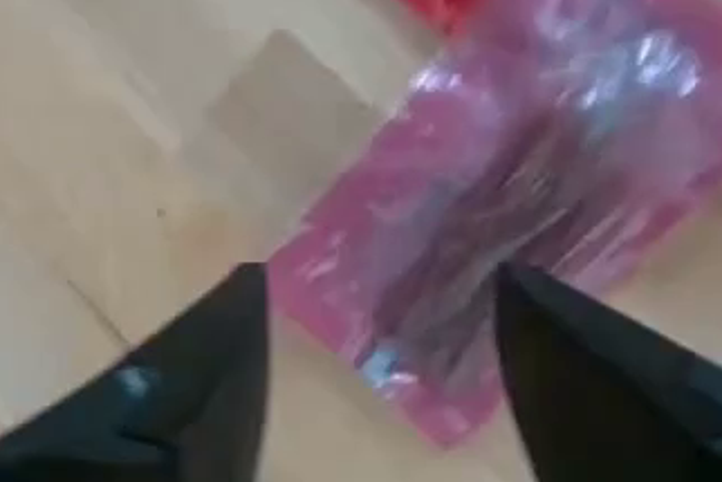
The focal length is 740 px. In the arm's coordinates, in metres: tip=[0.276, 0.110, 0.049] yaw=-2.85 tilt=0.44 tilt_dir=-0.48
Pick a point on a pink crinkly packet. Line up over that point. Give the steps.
Pink crinkly packet: at (550, 193)
Spot straight below the gripper: (465, 246)
Gap right in the image ≈ 0.018 m
Gap up in the image ≈ 0.012 m
Image right, in the arm's axes = (cos(yaw), sin(yaw)) = (cos(-2.85), sin(-2.85)) = (-0.958, -0.287)
Image up, in the arm's axes = (-sin(yaw), cos(yaw)) = (0.287, -0.958)
Move = gap right × image right + gap up × image up = 0.018 × (-0.958, -0.287) + 0.012 × (0.287, -0.958) = (-0.014, -0.017) m
New position = tip + move = (0.276, 0.110) + (-0.014, -0.017) = (0.262, 0.093) m
Distance to move = √((-0.014)² + (-0.017)²) = 0.022 m
Lined up already (within 0.02 m)? 0.022 ≥ 0.02, so no
